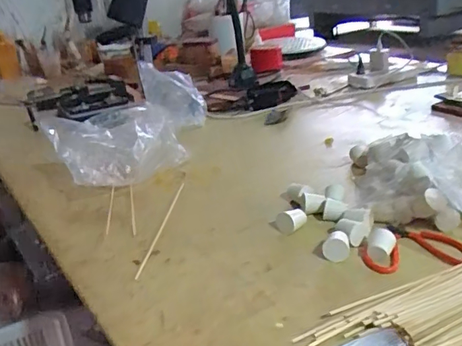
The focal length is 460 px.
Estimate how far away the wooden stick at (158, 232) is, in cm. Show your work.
Edges: (184, 183), (135, 280)
Actual span ≈ 15.0 cm
Apparent span = √((184 − 135)² + (280 − 183)²) = 109 px
Distance = focal length × actual span ÷ apparent span = 460 × 15.0 ÷ 109 = 63.3 cm
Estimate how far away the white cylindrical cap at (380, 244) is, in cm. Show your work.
Edges: (380, 227), (380, 261)
Actual span ≈ 3.9 cm
Apparent span = 261 − 227 = 34 px
Distance = focal length × actual span ÷ apparent span = 460 × 3.9 ÷ 34 = 52.8 cm
